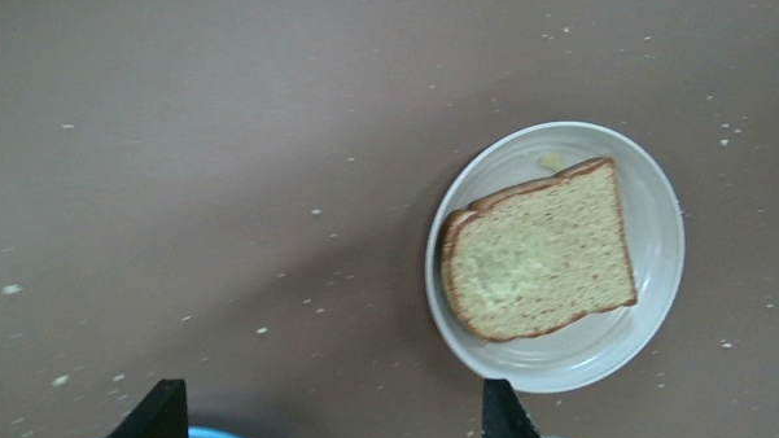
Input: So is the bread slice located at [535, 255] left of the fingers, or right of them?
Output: Right
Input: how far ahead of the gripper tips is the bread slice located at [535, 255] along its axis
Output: 0.194 metres
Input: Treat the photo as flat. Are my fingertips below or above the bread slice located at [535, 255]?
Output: Below
